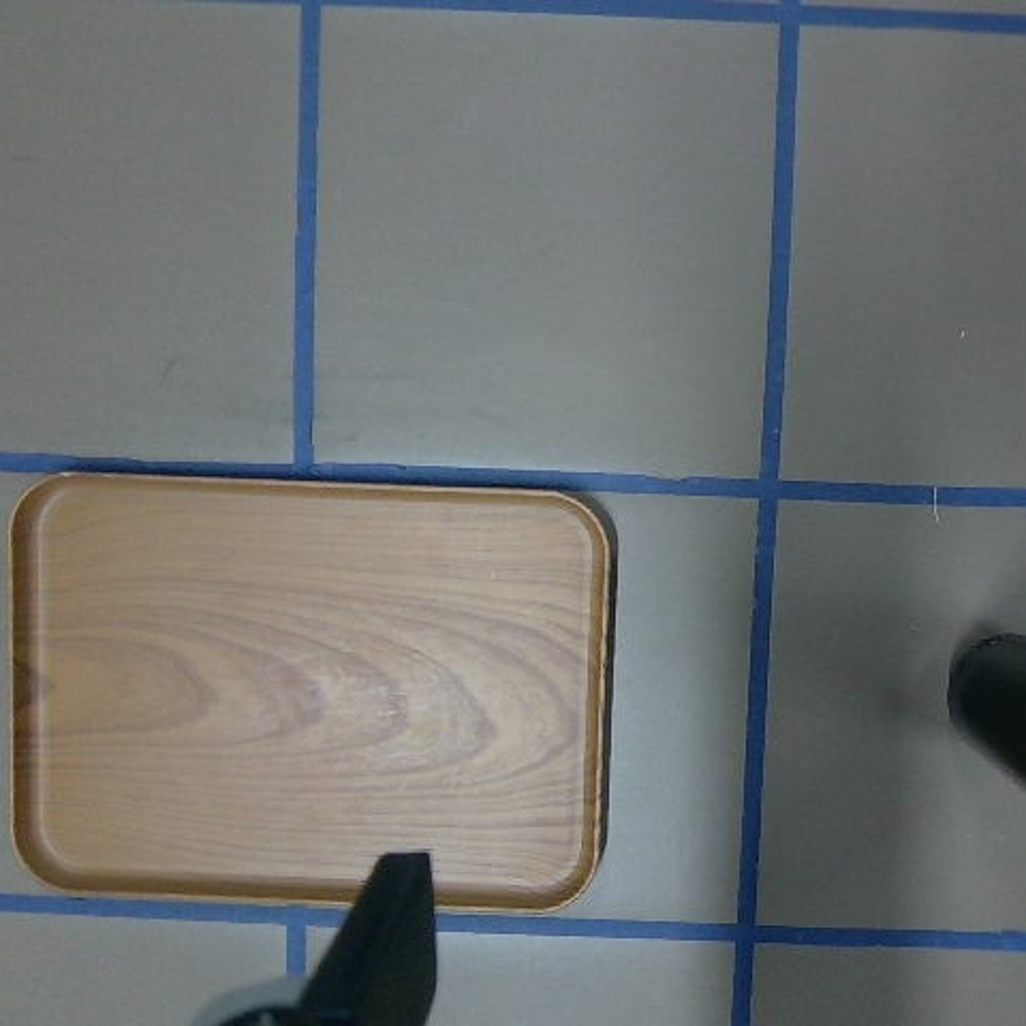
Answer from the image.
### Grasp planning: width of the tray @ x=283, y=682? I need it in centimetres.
31.2 centimetres

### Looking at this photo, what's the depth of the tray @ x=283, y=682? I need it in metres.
0.521 metres

